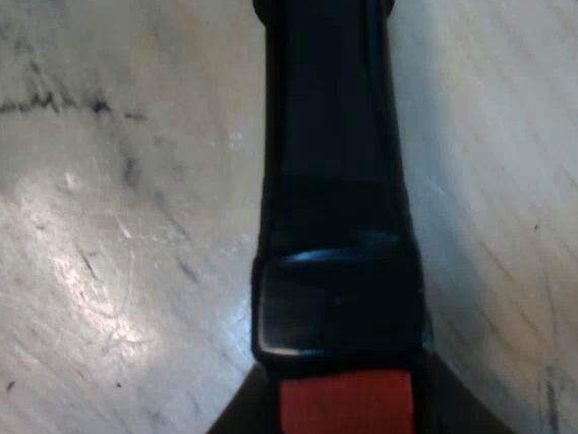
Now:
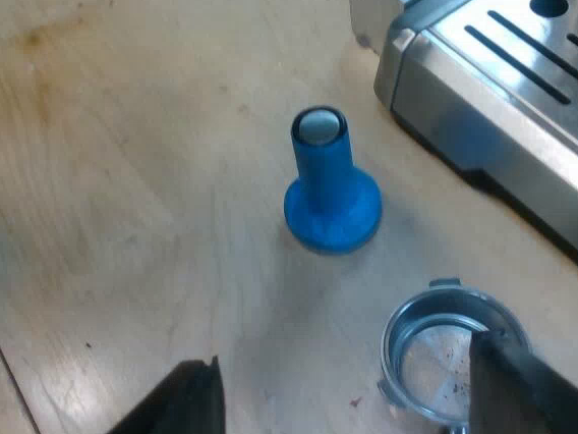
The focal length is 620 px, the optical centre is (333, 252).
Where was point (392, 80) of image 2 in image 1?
out of view
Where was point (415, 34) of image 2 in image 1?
out of view
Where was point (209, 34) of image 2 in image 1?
out of view
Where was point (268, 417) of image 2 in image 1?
out of view
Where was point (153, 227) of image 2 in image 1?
out of view
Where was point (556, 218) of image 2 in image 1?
out of view
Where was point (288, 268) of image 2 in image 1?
out of view
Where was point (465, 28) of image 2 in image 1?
out of view
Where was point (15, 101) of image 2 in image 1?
out of view
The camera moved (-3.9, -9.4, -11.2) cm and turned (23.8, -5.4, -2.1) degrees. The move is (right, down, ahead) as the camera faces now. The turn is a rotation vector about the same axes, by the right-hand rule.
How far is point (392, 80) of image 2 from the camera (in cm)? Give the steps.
In image 1: out of view, so can't triangulate
Depth by eye: about 32.8 cm
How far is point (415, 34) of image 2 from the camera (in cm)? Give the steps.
In image 1: out of view, so can't triangulate
Depth by eye: about 31.1 cm
